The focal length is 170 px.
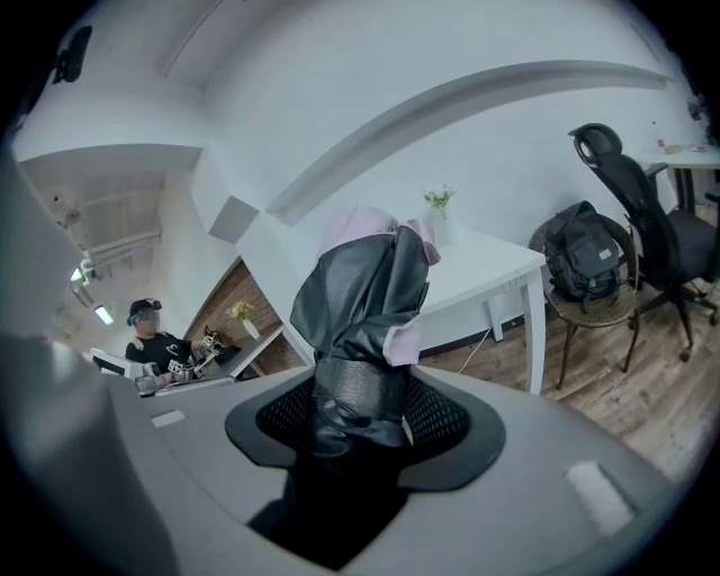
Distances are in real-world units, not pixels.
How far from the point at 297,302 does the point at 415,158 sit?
95.7cm

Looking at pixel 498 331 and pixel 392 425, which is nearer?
pixel 392 425

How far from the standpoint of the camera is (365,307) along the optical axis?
93 mm

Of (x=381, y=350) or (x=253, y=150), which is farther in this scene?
(x=253, y=150)

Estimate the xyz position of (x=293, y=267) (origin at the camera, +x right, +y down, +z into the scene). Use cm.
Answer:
(-41.1, -10.5, 98.0)

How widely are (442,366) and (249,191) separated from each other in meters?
1.724

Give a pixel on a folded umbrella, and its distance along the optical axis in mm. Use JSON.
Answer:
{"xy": [362, 303], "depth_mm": 93}

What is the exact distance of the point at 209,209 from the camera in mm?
830

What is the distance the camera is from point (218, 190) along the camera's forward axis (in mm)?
758

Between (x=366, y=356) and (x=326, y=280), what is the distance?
48 mm

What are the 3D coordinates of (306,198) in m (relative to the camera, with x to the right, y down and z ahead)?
(-0.342, -0.541, 0.972)

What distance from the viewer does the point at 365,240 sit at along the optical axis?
0.100 metres

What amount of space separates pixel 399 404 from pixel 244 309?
1616 millimetres

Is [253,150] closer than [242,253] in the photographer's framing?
Yes

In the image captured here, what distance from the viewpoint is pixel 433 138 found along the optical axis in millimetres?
659

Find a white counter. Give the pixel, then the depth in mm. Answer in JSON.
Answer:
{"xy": [486, 271], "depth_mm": 393}

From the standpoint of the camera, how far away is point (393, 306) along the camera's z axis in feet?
0.312

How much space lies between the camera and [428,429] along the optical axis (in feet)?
0.233

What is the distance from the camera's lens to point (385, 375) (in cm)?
8.5
